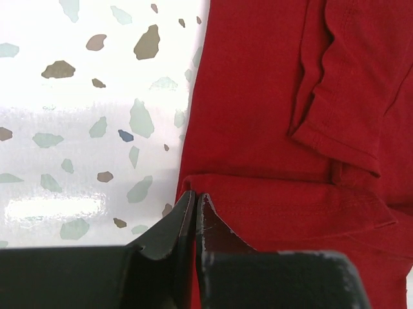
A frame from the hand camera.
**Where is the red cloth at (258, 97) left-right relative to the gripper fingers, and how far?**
42 mm right.

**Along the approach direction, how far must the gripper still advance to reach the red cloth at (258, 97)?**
Around 68 mm.

